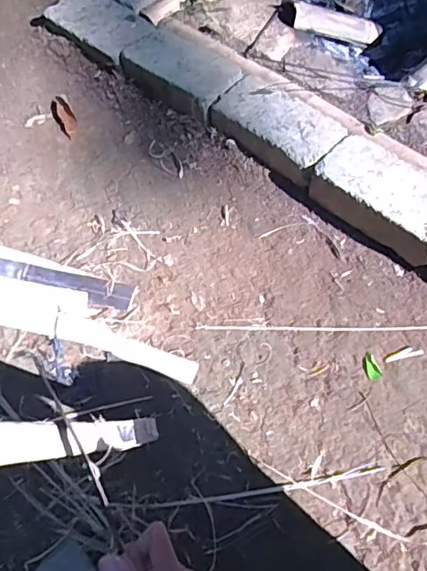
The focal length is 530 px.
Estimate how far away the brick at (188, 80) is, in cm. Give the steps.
Opposite edges: (125, 49), (217, 100)
True size ≈ 18.9 cm
Size in pixels = √((217 − 125)² + (100 − 49)²) = 105 px
Depth = focal length × true size ÷ size in pixels = 530 × 18.9 ÷ 105 = 95.4 cm
